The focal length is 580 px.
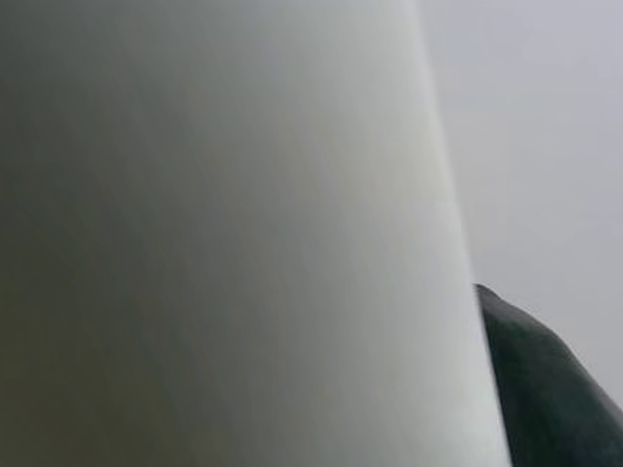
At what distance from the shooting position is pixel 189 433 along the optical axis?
0.152ft

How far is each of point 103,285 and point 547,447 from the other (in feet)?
0.155

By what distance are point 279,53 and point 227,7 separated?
0.015 meters

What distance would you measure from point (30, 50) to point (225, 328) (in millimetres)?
28

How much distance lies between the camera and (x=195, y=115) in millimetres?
52

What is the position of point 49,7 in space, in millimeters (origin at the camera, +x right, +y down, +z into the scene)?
(-21, -18, 46)

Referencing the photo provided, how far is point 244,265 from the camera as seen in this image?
4.9 cm

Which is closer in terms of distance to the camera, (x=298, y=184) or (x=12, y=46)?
(x=12, y=46)

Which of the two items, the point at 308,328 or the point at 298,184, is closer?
the point at 308,328

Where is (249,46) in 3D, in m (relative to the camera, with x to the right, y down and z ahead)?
(-0.007, -0.021, 0.066)

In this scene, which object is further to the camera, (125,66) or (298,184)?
(298,184)

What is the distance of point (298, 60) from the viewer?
0.083 m

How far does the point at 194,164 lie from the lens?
0.052 metres

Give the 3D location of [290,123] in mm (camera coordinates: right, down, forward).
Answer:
(-3, -14, 77)

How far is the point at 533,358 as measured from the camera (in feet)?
0.226

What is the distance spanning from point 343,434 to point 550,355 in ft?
0.092

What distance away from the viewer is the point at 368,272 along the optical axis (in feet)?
0.234

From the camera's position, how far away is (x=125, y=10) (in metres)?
0.045

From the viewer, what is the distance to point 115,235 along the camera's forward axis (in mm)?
49
